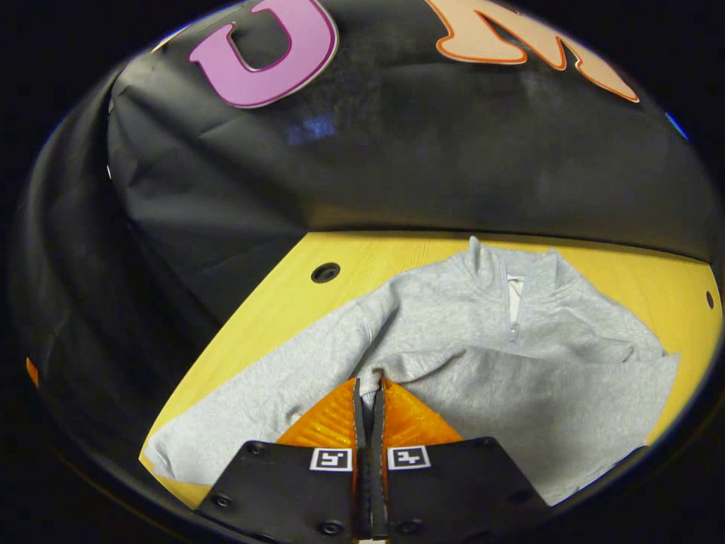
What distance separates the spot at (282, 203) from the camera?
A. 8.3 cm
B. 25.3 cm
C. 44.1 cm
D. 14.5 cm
C
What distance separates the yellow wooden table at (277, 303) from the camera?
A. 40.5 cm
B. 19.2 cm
A
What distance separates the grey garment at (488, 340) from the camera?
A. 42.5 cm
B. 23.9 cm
B
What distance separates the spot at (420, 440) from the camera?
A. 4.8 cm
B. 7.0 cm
B
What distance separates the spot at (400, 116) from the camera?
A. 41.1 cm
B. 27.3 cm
B
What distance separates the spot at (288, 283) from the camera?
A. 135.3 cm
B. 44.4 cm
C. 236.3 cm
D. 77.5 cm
B
